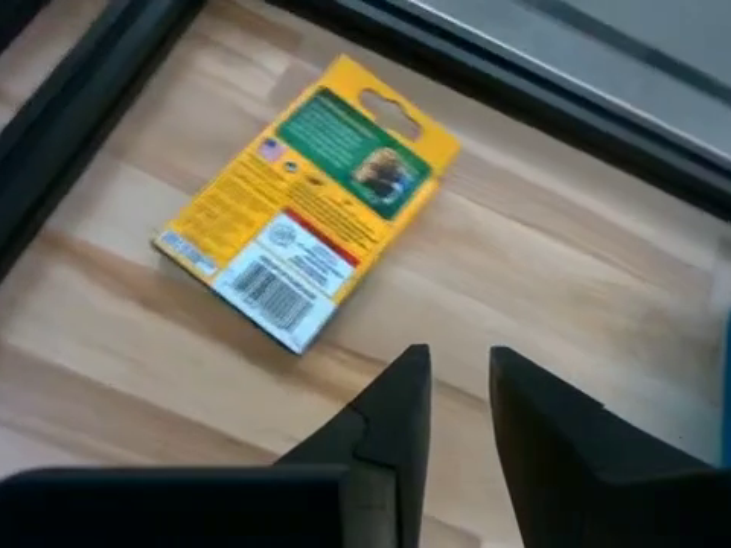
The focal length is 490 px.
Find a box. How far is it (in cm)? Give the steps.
Pixel: (287, 227)
Edges: (225, 299), (395, 93)
Apparent span = sqrt((395 - 225)^2 + (299 - 93)^2) = 267 px
Real span: about 11.4 cm
Distance = focal length * real span / apparent span = 490 * 11.4 / 267 = 20.9 cm
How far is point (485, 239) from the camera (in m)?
0.224
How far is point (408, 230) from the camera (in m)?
0.216
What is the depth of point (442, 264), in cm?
21.6
